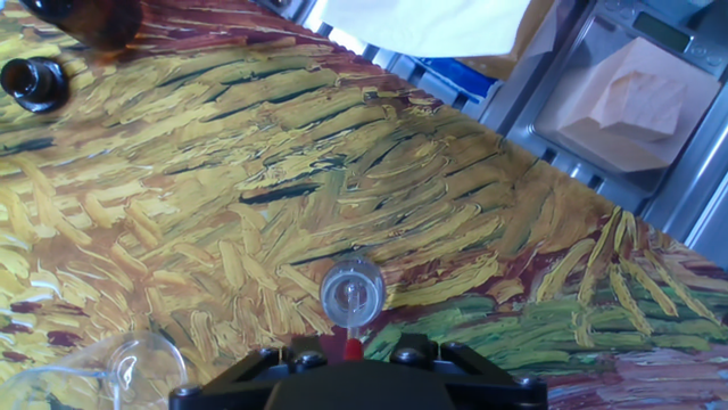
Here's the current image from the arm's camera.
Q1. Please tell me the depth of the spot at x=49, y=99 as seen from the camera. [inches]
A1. 15.9 in

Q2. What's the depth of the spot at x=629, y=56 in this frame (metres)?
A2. 0.312 m

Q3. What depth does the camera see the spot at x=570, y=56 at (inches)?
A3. 15.4 in

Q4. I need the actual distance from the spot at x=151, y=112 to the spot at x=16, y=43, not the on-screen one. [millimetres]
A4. 124 mm

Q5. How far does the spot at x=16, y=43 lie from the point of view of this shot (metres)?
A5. 0.410 m

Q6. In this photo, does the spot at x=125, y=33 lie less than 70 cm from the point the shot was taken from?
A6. yes

